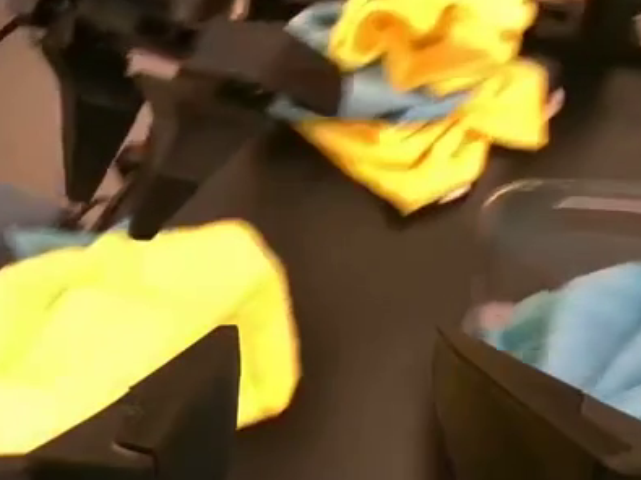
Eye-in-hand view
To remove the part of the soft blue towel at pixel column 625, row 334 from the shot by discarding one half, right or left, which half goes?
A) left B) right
B) right
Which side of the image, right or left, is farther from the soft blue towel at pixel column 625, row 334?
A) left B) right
A) left
